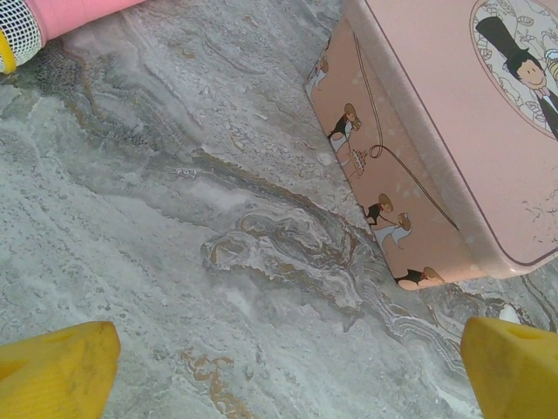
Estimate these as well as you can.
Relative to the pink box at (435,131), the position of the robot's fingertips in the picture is lower.
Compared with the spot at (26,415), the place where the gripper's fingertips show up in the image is higher.
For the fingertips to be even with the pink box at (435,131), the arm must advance 98 mm.
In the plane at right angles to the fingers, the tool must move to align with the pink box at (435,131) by 74 mm right and 33 mm up.
